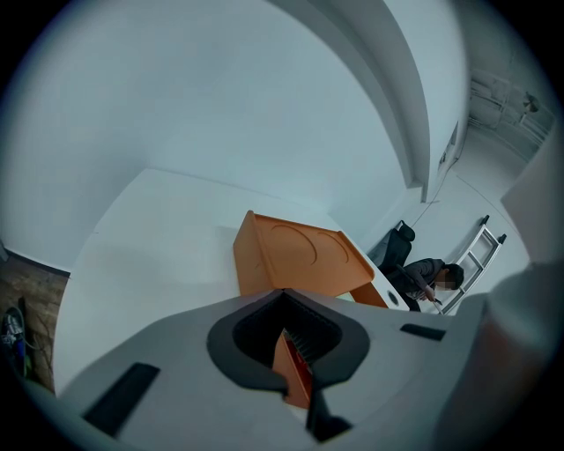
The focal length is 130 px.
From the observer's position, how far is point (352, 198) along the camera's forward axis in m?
0.758

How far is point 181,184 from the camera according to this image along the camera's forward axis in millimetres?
280

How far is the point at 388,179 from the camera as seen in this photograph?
79.5cm

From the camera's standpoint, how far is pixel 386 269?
1169 mm

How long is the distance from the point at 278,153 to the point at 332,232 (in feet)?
1.009

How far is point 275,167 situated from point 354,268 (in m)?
0.391

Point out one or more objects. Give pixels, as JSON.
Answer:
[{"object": "orange wall", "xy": [293, 374]}]

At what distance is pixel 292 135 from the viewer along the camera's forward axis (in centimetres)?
38.7

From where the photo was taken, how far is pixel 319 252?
0.707ft

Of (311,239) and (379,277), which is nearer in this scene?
(311,239)

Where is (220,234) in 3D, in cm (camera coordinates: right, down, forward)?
(-11.5, 1.8, 23.6)

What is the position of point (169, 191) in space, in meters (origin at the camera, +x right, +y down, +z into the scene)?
(-0.252, -0.076, 0.241)

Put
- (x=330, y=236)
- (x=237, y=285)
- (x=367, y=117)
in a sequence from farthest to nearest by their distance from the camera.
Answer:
(x=367, y=117), (x=330, y=236), (x=237, y=285)

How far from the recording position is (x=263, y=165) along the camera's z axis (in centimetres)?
42.0

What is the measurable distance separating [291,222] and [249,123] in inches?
12.32

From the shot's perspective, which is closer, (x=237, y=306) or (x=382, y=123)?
(x=237, y=306)

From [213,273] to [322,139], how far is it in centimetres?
53.5

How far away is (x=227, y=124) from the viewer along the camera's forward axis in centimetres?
29.5
